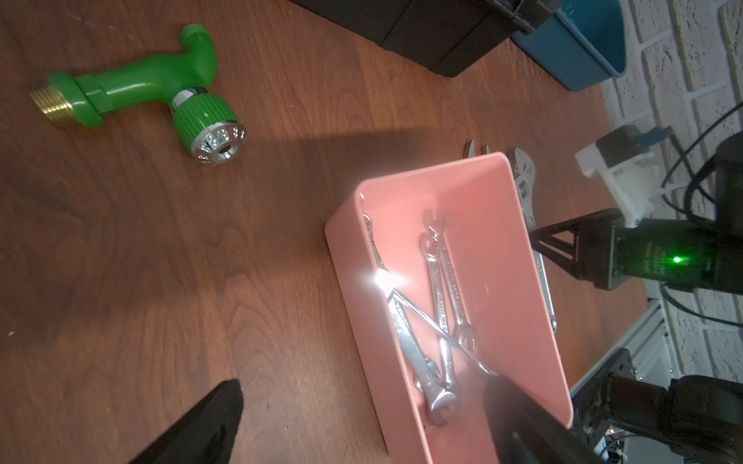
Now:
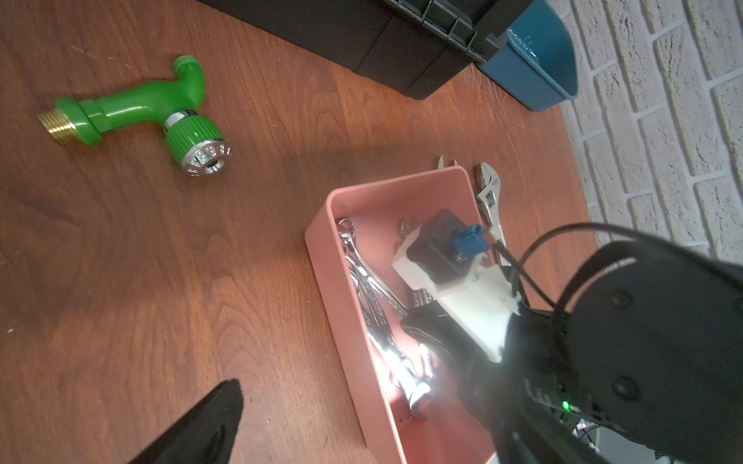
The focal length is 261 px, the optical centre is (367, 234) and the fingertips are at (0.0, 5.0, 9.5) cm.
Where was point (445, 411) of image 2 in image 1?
[469, 419]
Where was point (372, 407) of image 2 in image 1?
[396, 411]
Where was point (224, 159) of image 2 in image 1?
[237, 143]
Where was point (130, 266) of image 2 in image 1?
[137, 262]
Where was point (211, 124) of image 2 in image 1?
[223, 104]
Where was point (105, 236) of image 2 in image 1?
[110, 230]
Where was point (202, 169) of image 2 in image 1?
[214, 155]
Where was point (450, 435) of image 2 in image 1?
[475, 443]
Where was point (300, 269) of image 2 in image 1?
[320, 266]
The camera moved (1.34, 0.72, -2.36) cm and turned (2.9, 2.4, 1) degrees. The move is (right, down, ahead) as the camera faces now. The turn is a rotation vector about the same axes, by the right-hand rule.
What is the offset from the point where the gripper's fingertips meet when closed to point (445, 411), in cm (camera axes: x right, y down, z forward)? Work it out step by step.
Match in image 1: (469, 419)
Lens distortion: small
Corrected for the turn = (469, 419) rotated by (-2.9, -2.4, -1) degrees = (464, 435)
Parallax in y = 435 - 411 = 24 px
Pixels from centre = 435 - 234 = 201 px
Depth = (focal length · move down - pixels from centre · move ahead) / parallax = (261 · 0.72 - 201 · (-2.36)) / 24 = (187.92 - (-474.36)) / 24 = 662.28 / 24 = 27.6 cm
Right of the camera ≈ 8.3 cm
Down from the camera ≈ 17.6 cm
Offset = (right, down, depth) - fingertips = (8.3, 17.6, 27.6) - (0.0, 5.0, 9.5) = (8.3, 12.6, 18.1) cm
Between the fingers? no
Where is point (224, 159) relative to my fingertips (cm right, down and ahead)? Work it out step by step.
Match in image 1: (237, 143)
Lens distortion: small
Corrected for the turn = (237, 143) rotated by (-2.9, -2.4, -1) degrees = (224, 158)
Parallax in y = 158 - 159 = -1 px, too small to triangulate
Estimated depth ≈ 20.2 cm
Right of the camera ≈ -11.1 cm
Down from the camera ≈ -5.5 cm
Offset = (right, down, depth) - fingertips = (-11.1, -5.5, 20.2) - (0.0, 5.0, 9.5) = (-11.1, -10.5, 10.7) cm
Between the fingers? no
